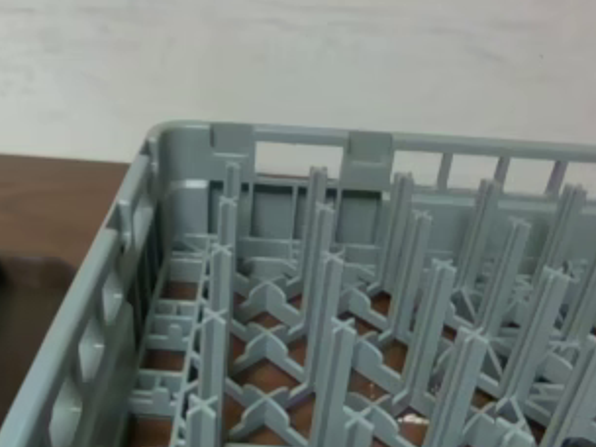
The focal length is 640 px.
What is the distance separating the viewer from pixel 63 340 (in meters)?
0.219

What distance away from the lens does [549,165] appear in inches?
24.23

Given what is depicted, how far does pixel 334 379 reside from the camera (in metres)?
0.274

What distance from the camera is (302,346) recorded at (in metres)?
0.377

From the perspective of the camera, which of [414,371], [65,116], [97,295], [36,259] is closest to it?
[97,295]

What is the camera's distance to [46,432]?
196 millimetres

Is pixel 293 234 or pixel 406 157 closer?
pixel 293 234

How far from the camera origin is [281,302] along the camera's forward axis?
39.4cm

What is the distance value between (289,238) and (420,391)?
0.157 meters

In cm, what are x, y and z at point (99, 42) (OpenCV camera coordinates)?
(-18.0, -16.3, 56.5)

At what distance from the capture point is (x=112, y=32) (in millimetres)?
561

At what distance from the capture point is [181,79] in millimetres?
580

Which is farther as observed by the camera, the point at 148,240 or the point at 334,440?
the point at 148,240

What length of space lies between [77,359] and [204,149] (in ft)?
0.729

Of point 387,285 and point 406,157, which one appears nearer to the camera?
point 387,285

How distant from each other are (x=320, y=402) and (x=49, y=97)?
1.425ft

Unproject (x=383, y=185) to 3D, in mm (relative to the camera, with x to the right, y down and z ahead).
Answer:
(57, -26, 450)

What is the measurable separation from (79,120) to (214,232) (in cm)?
23.7

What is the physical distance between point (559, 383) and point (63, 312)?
26.8 centimetres

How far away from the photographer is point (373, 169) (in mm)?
445

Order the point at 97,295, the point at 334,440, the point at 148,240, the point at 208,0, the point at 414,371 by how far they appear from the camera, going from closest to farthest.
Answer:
the point at 97,295 → the point at 334,440 → the point at 414,371 → the point at 148,240 → the point at 208,0

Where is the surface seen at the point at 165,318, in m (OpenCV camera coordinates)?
(-0.079, 0.057, 0.370)

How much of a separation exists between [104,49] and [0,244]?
20.9 cm
